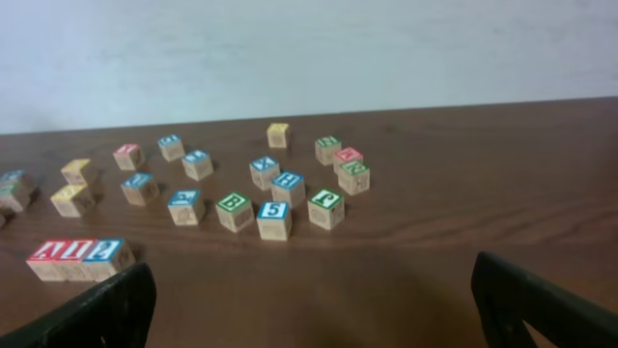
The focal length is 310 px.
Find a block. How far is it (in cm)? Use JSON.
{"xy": [235, 209], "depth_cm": 34.2}
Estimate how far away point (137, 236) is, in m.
0.363
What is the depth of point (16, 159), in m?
0.565
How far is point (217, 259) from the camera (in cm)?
32.3
